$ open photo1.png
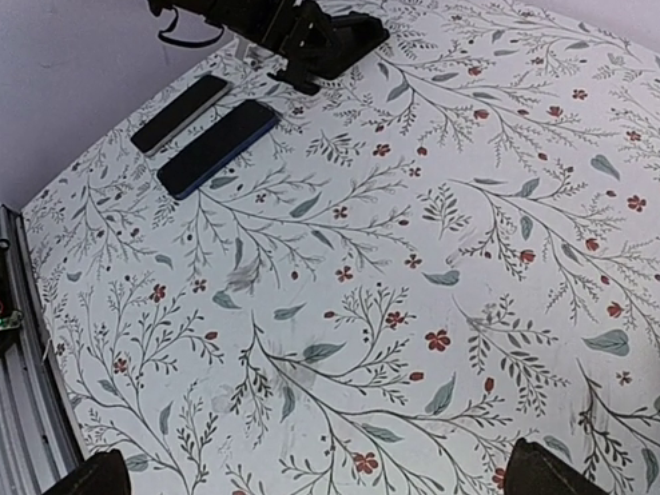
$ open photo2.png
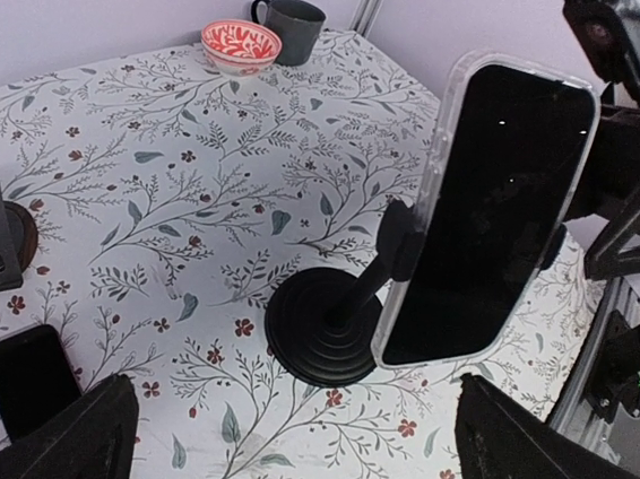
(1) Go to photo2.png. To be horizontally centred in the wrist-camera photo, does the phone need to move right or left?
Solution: Left
